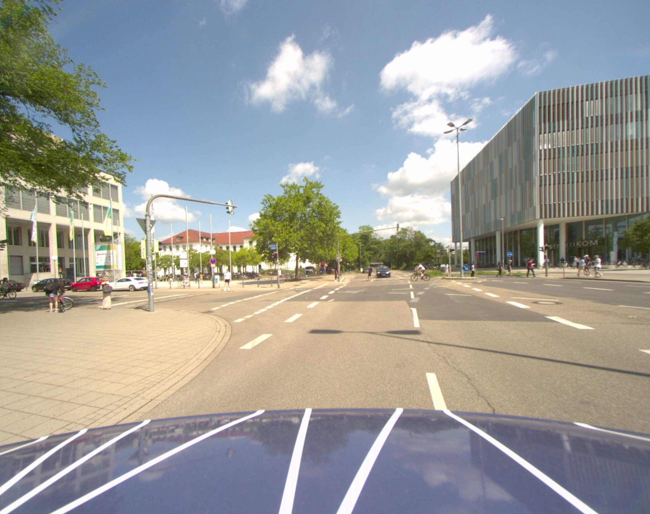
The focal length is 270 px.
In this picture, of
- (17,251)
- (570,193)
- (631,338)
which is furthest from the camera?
(570,193)

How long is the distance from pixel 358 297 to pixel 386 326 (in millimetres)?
7365

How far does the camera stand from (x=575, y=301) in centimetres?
1079

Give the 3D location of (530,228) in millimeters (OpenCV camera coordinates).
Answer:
(40751, -5485, 57145)

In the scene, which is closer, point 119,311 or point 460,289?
point 119,311

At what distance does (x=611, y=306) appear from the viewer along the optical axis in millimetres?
9628

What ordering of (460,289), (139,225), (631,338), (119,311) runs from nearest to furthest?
(631,338), (139,225), (119,311), (460,289)

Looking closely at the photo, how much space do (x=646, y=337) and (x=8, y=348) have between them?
13806 millimetres

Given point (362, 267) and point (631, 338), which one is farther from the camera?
point (362, 267)

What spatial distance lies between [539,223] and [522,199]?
6.08m

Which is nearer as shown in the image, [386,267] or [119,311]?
[119,311]

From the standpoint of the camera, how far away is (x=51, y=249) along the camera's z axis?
35.7 m

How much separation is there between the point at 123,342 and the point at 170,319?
350 cm

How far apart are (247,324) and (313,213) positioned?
23.4 m

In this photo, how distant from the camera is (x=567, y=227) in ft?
173

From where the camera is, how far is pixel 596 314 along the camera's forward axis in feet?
26.7

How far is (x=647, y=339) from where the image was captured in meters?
5.53

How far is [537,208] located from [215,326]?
2116 inches

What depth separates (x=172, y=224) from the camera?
148ft

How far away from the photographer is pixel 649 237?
29203 mm

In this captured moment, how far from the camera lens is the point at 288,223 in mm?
29318

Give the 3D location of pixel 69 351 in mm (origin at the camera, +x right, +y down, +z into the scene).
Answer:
(-5689, 2094, 5477)

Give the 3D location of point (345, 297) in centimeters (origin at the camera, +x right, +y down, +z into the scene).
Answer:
(108, 231, 1507)
